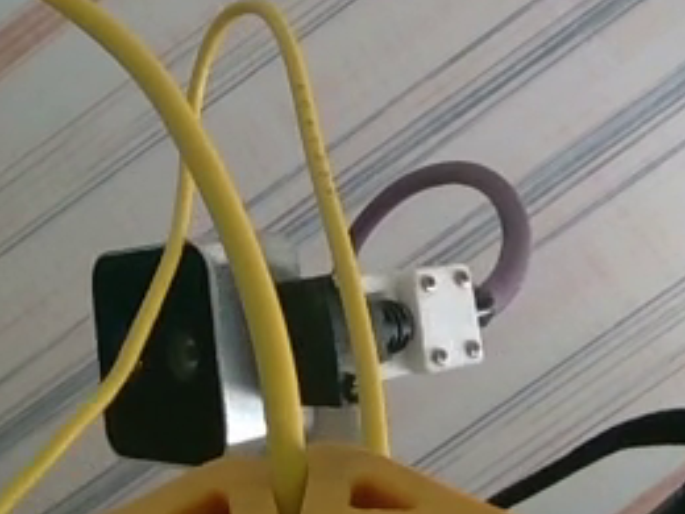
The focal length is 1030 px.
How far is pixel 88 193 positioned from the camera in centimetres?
72.2

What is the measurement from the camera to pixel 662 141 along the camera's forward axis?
0.71 meters

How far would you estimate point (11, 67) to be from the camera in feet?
2.34

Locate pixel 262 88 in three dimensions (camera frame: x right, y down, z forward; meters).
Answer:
(-0.056, -0.118, 0.711)

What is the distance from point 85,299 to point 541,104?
34.7 centimetres

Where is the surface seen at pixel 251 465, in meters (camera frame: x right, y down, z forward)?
(-0.008, 0.017, 0.088)

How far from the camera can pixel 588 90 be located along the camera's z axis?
0.70 metres

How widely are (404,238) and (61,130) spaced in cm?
25.4

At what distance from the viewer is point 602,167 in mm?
711

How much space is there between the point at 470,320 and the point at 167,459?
0.211ft

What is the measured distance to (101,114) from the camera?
716mm

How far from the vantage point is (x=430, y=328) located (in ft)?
0.65

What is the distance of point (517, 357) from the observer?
0.73 metres

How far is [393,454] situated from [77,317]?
0.790 feet

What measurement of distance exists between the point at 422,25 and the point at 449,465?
303 millimetres

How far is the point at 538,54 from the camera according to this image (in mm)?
703

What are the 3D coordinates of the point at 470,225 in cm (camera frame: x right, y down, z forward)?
(8.7, -2.3, 71.6)
